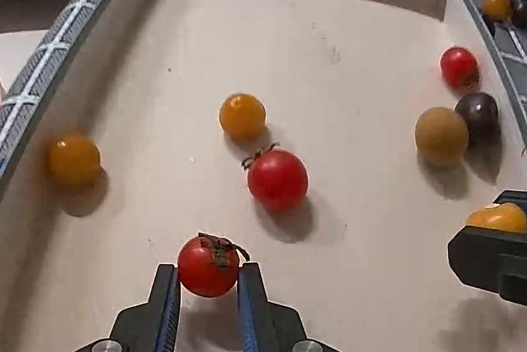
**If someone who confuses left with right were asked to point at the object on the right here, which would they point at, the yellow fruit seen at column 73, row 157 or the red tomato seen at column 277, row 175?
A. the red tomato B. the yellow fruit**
B

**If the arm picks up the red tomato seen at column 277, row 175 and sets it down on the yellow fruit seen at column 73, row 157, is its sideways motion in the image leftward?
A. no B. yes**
B

